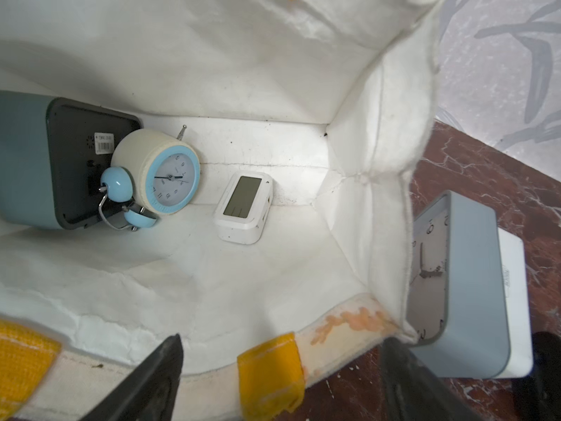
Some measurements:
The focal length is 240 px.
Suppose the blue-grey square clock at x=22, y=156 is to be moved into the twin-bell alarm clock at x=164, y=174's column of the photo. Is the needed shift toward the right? yes
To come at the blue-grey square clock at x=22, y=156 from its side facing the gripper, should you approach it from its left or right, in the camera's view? right
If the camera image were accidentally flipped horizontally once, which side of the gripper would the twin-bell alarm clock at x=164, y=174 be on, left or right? right
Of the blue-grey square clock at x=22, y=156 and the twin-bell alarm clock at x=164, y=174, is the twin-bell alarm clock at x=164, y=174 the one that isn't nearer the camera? yes
